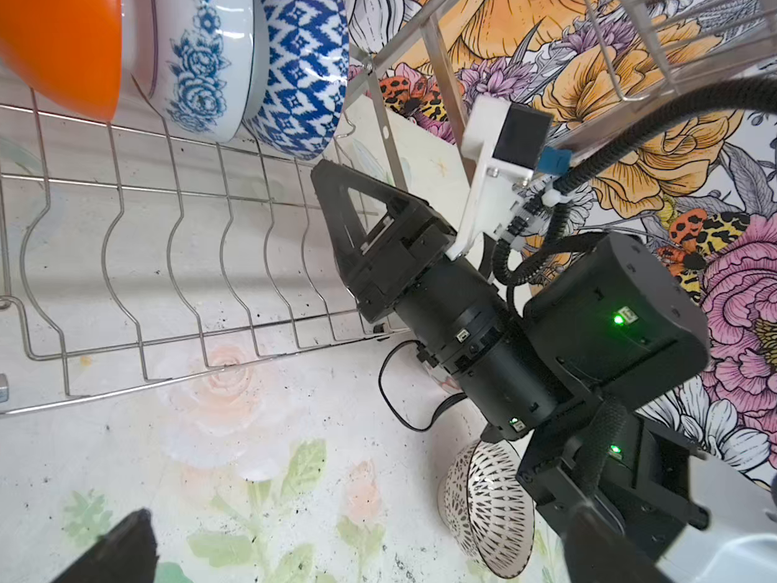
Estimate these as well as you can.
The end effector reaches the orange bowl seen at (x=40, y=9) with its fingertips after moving 0.129 m to the left, 0.109 m up and 0.141 m forward.
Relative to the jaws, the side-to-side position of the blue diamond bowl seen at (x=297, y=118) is 0.039 m to the left.
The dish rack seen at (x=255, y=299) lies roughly 0.260 m from the fingertips.
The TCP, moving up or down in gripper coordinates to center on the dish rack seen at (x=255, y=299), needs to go 0.064 m down.
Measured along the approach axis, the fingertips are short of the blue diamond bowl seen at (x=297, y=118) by 0.229 m.
